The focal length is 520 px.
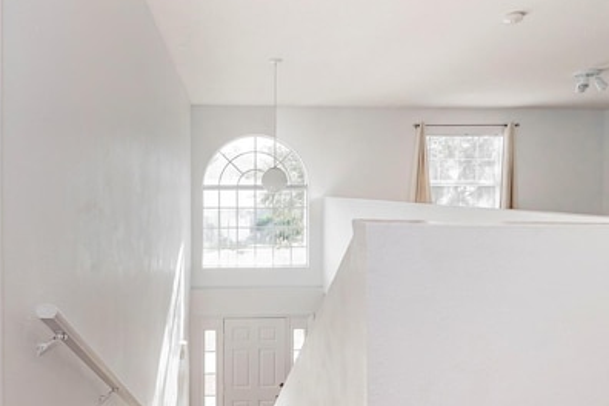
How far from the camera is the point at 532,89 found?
21.4 ft

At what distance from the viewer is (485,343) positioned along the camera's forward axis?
4.65 ft

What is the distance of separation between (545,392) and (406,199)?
19.9 feet

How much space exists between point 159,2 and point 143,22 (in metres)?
0.25

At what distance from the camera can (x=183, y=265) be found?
564 cm

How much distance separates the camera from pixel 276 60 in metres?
4.91

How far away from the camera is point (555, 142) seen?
781cm

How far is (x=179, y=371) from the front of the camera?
201 inches

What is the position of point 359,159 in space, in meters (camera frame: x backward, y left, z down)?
(-7.35, -0.73, -0.59)

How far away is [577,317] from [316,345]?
856 mm

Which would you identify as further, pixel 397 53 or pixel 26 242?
pixel 397 53

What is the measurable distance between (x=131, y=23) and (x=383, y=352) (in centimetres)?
235

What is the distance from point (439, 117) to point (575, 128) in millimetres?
1984

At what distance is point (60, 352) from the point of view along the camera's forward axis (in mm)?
1608

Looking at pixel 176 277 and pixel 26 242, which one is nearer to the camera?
pixel 26 242

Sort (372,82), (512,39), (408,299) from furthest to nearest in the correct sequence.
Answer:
(372,82), (512,39), (408,299)

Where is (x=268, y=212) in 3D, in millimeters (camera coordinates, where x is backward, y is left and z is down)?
(-7191, 519, 149)

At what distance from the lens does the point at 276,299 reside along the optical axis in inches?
274

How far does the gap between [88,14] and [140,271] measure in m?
1.50

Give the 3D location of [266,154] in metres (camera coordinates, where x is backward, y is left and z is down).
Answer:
(-7.24, 0.54, -0.66)

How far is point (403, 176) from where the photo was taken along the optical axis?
7483 mm

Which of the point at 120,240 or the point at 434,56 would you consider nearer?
the point at 120,240

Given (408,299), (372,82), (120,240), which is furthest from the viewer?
(372,82)
